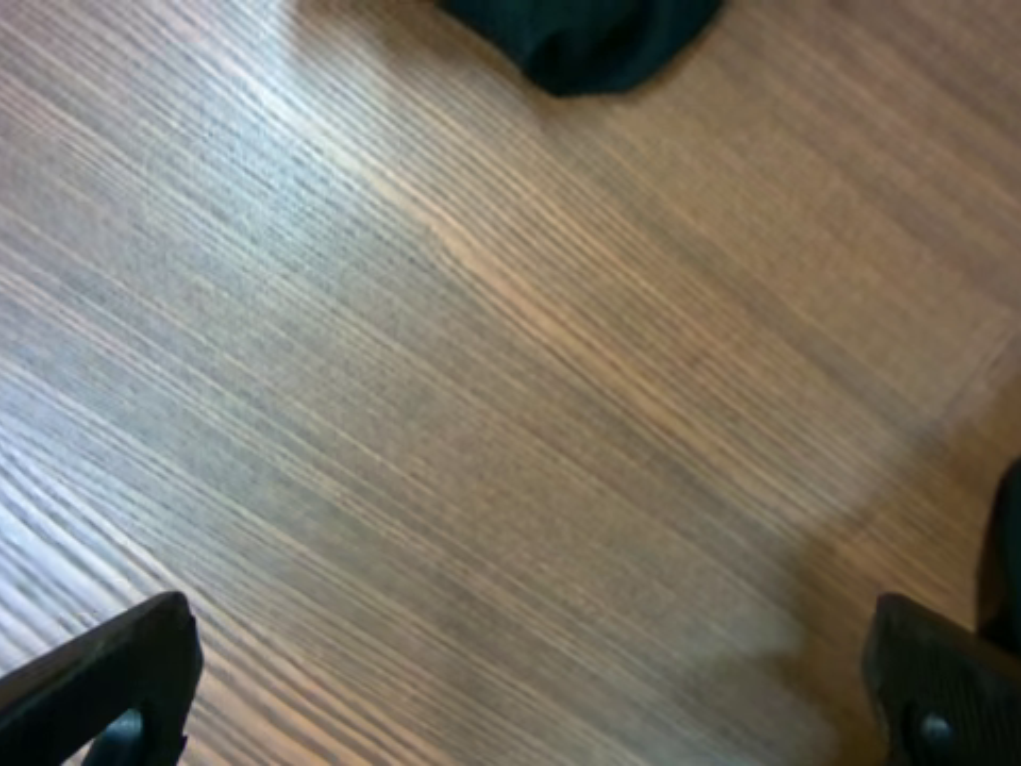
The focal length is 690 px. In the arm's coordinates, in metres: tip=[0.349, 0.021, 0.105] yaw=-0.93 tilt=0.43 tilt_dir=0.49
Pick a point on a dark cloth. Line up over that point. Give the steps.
Dark cloth: at (590, 45)
Where the gripper would land: (508, 484)
Offset right in the image ~ 0.019 m
Offset up in the image ~ 0.121 m
Image right, in the arm's axes = (cos(yaw), sin(yaw)) = (cos(-0.93), sin(-0.93)) = (0.598, -0.802)
Image up, in the arm's axes = (-sin(yaw), cos(yaw)) = (0.802, 0.598)
Move = offset right * image right + offset up * image up = 0.019 * (0.598, -0.802) + 0.121 * (0.802, 0.598) = (0.108, 0.057) m
Goal = tip + move = (0.349, 0.021) + (0.108, 0.057) = (0.457, 0.078) m
Length of the move = sqrt(0.108**2 + 0.057**2) = 0.122 m
Lined up before the move (within 0.02 m)? 0.122 >= 0.02, so no
